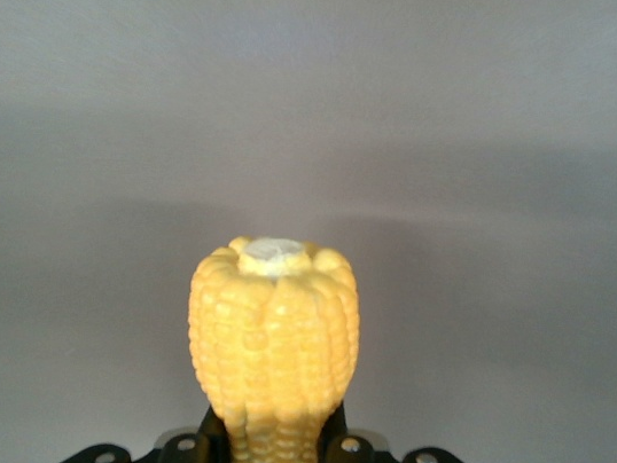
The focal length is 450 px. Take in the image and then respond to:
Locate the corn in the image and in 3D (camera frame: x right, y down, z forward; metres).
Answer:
[273, 351], at (-0.008, 0.029, 0.106)

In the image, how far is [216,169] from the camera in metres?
0.22

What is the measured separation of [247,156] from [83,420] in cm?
20.3

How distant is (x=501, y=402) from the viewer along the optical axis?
25.7cm

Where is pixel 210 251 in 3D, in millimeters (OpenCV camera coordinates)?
(-52, 11, 237)

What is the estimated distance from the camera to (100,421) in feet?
0.91

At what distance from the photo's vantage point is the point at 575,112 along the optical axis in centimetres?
20.6

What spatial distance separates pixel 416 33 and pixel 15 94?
192 millimetres

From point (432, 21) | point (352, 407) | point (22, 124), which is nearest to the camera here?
point (432, 21)

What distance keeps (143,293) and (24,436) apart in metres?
0.14

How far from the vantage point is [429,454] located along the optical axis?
10.6cm

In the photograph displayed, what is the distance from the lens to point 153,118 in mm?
217

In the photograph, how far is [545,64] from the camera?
0.659ft

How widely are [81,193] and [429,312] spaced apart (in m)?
0.20

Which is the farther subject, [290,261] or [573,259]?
[573,259]

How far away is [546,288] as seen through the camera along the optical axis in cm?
23.4

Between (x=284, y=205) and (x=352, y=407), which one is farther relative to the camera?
(x=352, y=407)

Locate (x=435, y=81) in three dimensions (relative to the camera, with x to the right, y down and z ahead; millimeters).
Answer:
(58, -68, 205)
